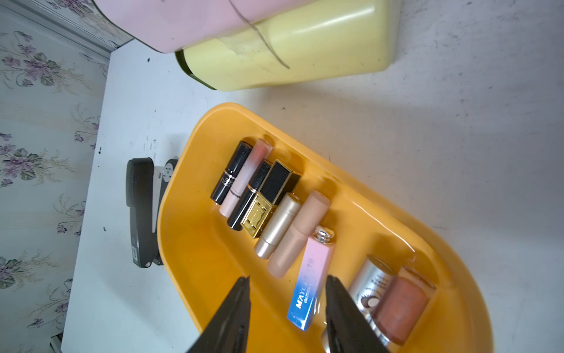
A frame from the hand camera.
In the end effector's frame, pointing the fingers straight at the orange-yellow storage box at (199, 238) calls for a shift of 0.103 meters to the left and 0.081 meters down.
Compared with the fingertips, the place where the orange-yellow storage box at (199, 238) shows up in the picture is higher.
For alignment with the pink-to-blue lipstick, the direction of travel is right.
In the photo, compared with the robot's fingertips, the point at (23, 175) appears higher.
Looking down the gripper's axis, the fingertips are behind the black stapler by 0.160 meters.
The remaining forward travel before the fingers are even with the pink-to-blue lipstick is 0.052 meters.
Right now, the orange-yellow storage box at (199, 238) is 0.176 meters from the gripper tips.
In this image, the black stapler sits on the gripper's left.
